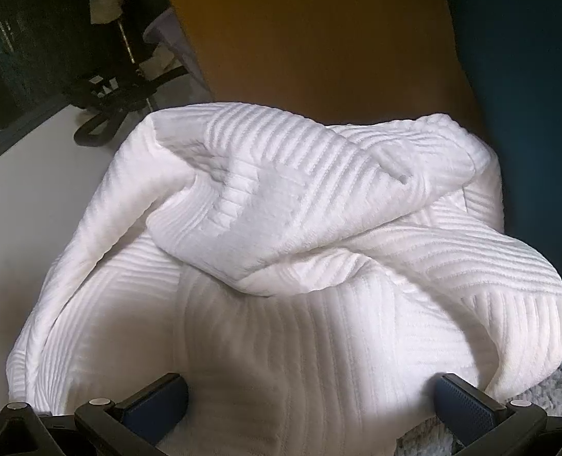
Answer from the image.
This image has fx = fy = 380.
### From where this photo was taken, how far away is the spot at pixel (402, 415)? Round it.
~12 cm.

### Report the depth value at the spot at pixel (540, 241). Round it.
~20 cm.

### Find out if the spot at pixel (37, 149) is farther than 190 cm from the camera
No.

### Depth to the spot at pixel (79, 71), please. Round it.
~126 cm.

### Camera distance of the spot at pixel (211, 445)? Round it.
~11 cm.

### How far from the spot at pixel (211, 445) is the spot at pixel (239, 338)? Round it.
~4 cm.

